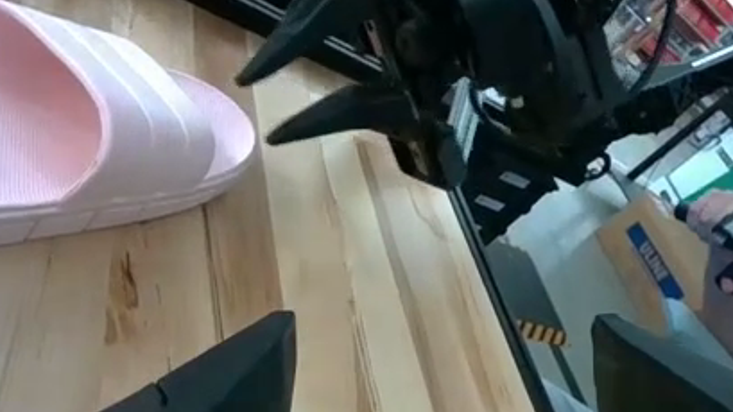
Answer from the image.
- distance left right from fingers to the pink slide? In mm, please. Number only. Use signs: + is left.
= 171
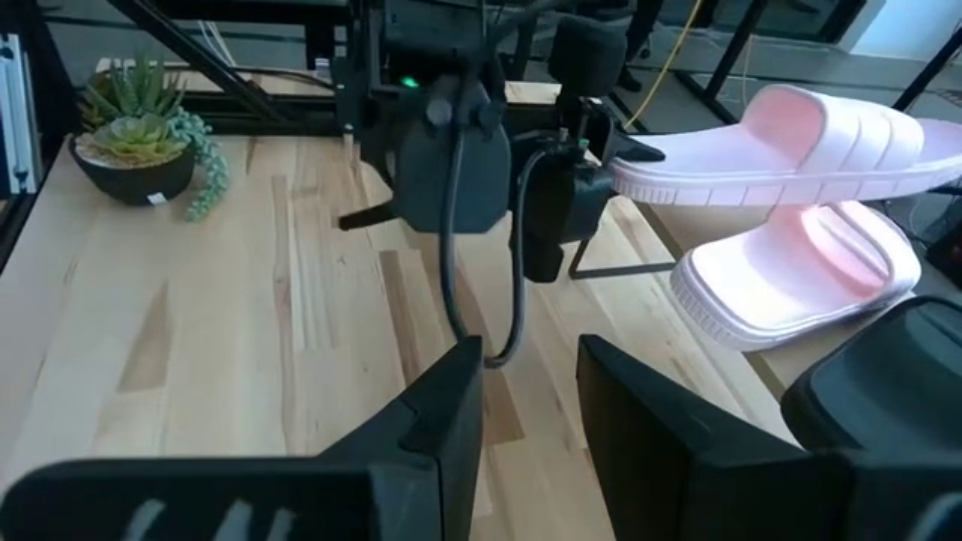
- distance left right from fingers to the pink slide at pixel (819, 268)? In mm, please. Number only. Use signs: + is left.
= -224
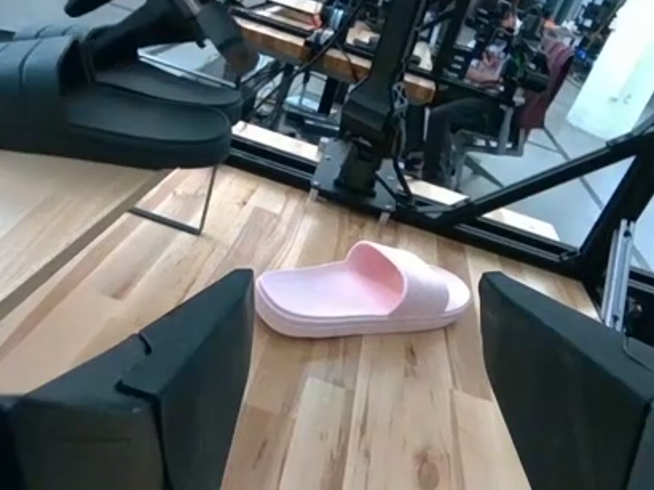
- distance left right from fingers to the pink slide? In mm, please. Number only. Positive means left.
= -42
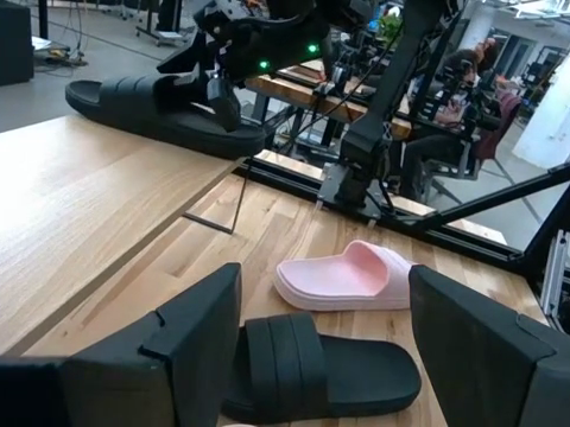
- distance left right from fingers to the pink slide? In mm, please. Number only. Count left as positive.
= -68
